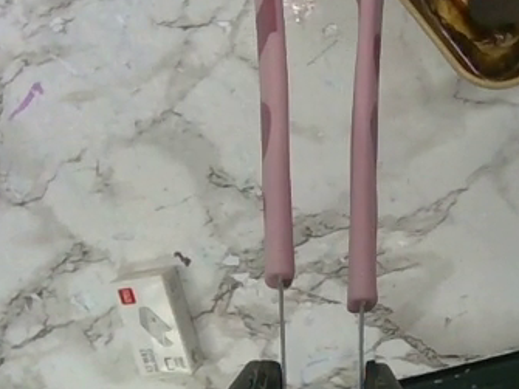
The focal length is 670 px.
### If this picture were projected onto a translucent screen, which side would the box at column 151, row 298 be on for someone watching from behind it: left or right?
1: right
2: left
1

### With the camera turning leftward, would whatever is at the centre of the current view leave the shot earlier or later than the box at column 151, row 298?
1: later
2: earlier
2

